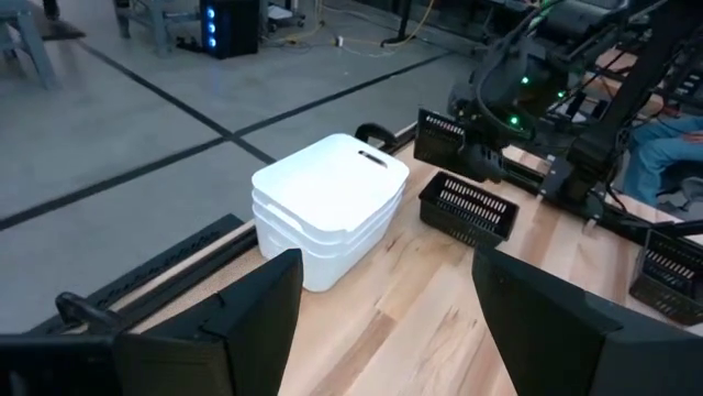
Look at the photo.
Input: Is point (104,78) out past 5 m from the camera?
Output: no
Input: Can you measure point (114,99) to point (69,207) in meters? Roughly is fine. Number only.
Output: 1.1
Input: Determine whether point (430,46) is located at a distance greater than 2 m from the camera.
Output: yes
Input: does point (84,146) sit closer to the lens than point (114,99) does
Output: yes
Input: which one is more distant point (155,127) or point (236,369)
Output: point (155,127)
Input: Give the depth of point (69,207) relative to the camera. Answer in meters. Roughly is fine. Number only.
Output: 1.6
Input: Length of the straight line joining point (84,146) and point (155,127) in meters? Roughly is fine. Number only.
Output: 0.4
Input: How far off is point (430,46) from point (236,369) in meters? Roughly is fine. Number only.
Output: 5.3
